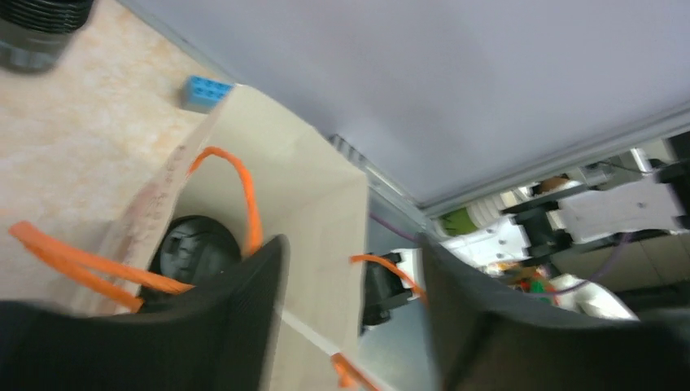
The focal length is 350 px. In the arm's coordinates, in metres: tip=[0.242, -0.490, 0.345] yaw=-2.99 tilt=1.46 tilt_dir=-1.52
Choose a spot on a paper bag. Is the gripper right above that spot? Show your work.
Paper bag: pixel (310, 186)
Going straight down, the gripper lands at: (134, 338)
Error right in the image: about 0.047 m
Error up in the image: about 0.096 m
Image right, in the arm's axes = (cos(yaw), sin(yaw)) = (cos(-2.99), sin(-2.99)) = (-0.989, -0.151)
Image up, in the arm's axes = (-sin(yaw), cos(yaw)) = (0.151, -0.989)
Move = error right * image right + error up * image up = 0.047 * (-0.989, -0.151) + 0.096 * (0.151, -0.989) = (-0.032, -0.102) m
Target = tip + move = (0.242, -0.490) + (-0.032, -0.102) = (0.210, -0.592) m
Distance to move = sqrt((-0.032)^2 + (-0.102)^2) = 0.107 m
Lined up (within 0.02 m)? 0.107 >= 0.02, so no
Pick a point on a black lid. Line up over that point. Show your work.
Black lid: pixel (54, 16)
Going straight down, the gripper lands at: (134, 338)
Error right in the image: about -0.162 m
Error up in the image: about 0.219 m
Image right, in the arm's axes = (cos(yaw), sin(yaw)) = (cos(-2.99), sin(-2.99)) = (-0.989, -0.151)
Image up, in the arm's axes = (-sin(yaw), cos(yaw)) = (0.151, -0.989)
Move = error right * image right + error up * image up = -0.162 * (-0.989, -0.151) + 0.219 * (0.151, -0.989) = (0.193, -0.192) m
Target = tip + move = (0.242, -0.490) + (0.193, -0.192) = (0.435, -0.682) m
Distance to move = sqrt(0.193^2 + (-0.192)^2) = 0.272 m
Already lined up (within 0.02 m)? 0.272 >= 0.02, so no
